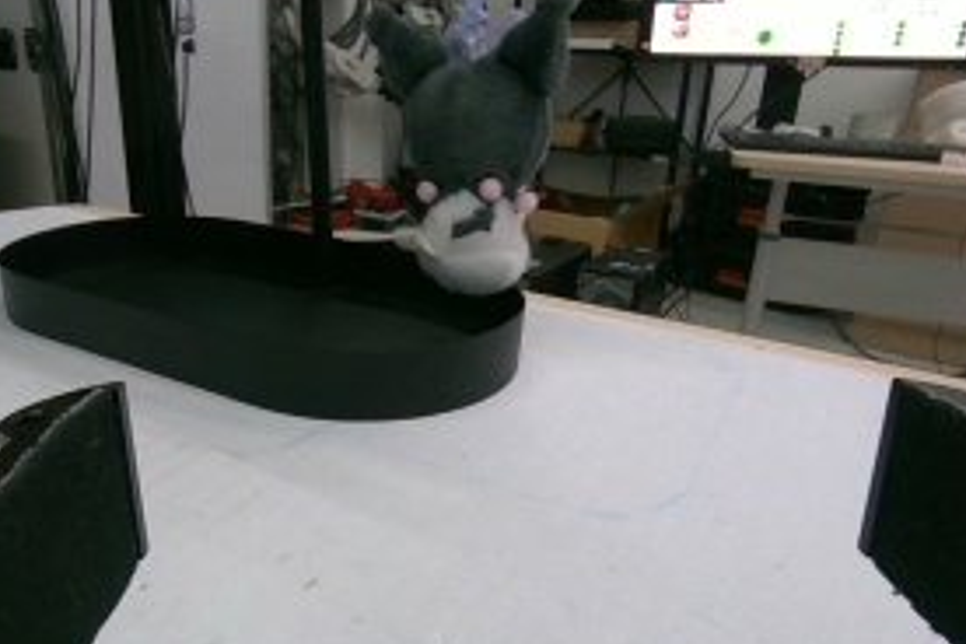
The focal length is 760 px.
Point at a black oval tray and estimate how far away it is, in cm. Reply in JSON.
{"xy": [204, 292], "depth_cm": 44.6}
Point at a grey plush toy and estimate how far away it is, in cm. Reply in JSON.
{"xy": [474, 134], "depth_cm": 32.8}
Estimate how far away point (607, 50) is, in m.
2.96
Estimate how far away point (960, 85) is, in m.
1.42
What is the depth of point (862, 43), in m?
1.44
